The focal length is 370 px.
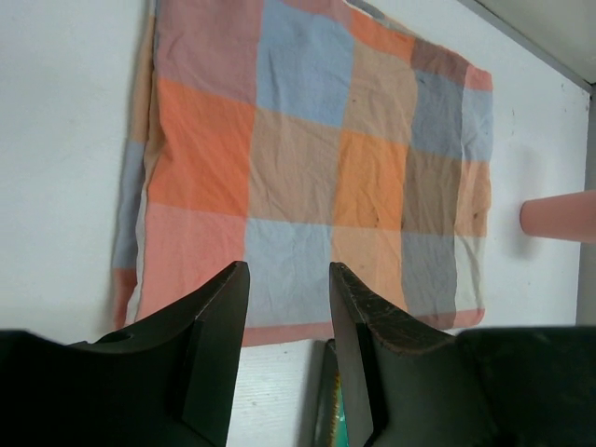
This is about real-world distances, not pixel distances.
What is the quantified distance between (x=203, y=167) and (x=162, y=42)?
10.4 cm

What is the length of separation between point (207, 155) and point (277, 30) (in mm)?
139

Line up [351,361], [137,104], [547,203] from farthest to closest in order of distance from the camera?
[547,203], [137,104], [351,361]

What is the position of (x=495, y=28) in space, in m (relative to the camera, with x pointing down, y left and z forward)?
(-0.297, -0.301, 0.551)

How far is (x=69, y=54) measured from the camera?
0.900ft

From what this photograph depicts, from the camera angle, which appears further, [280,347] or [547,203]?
[547,203]

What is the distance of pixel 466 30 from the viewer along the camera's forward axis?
0.515 m

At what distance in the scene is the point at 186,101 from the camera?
0.995ft

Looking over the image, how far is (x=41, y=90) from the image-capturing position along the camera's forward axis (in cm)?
26.6

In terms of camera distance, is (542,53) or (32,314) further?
(542,53)

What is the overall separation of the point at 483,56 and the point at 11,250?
0.612 meters

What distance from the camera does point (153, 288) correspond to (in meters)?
0.286

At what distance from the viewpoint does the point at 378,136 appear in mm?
413

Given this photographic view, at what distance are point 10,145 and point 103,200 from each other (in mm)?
68

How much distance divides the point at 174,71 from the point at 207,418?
0.931 ft

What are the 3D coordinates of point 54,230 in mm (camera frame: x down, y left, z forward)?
(5, 181, 270)

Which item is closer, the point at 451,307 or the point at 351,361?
the point at 351,361

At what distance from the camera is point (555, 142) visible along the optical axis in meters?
0.644

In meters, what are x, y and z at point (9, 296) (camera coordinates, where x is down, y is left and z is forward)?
(0.052, 0.204, 0.257)

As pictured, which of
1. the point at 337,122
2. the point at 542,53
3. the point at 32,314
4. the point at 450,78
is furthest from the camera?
the point at 542,53

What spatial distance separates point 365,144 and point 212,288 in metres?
0.329

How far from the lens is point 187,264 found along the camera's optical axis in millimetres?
309

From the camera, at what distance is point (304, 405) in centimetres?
38.0
